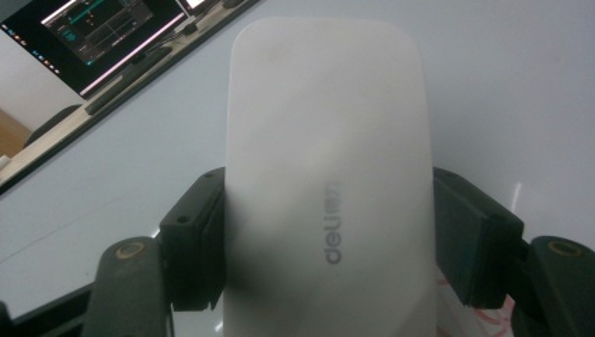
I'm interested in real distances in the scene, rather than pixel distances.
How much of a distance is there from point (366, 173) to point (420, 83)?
0.110ft

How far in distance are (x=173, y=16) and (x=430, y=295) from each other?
179.4 cm

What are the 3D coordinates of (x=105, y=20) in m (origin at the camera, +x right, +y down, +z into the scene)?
(-0.895, -0.693, 1.410)

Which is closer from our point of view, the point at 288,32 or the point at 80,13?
the point at 288,32

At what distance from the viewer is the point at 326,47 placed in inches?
3.73

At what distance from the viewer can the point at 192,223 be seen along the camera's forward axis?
69 mm

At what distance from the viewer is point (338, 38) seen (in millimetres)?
95

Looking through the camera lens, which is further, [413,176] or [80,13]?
[80,13]

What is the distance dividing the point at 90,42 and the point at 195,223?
5.775 feet

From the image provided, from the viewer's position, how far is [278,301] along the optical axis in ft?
0.278

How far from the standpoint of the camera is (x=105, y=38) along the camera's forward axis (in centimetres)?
144.4

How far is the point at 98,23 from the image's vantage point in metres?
1.403

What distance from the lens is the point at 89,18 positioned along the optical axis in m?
1.377

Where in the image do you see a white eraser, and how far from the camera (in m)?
[326, 183], 0.088 m

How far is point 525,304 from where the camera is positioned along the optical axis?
0.065 m

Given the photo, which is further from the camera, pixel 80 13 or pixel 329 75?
pixel 80 13

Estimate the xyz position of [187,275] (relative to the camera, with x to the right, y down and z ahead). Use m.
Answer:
(-0.026, 0.025, 0.071)
